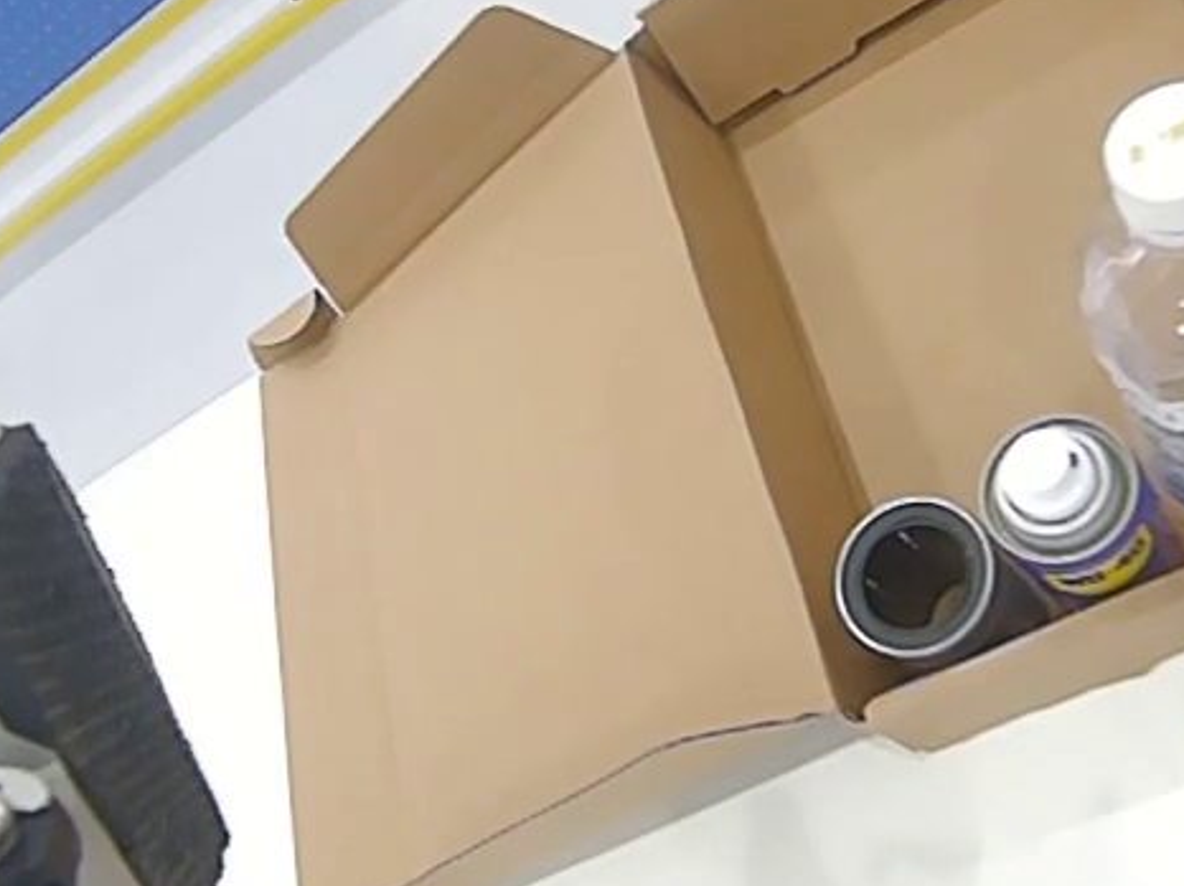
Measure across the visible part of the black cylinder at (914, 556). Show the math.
Physical size ≈ 5.3 cm
Edge pixels: (886, 503), (967, 655)
Size in pixels = sqrt((967 - 886)^2 + (655 - 503)^2) = 172 px
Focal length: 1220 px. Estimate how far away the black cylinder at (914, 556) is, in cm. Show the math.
Depth = focal length * physical size / size in pixels = 1220 * 5.3 / 172 = 37.6 cm
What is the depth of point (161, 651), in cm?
63.9
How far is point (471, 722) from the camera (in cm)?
47.5
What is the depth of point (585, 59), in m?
0.52
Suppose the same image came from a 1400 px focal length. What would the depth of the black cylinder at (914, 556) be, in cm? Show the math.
Depth = focal length * physical size / size in pixels = 1400 * 5.3 / 172 = 43.1 cm
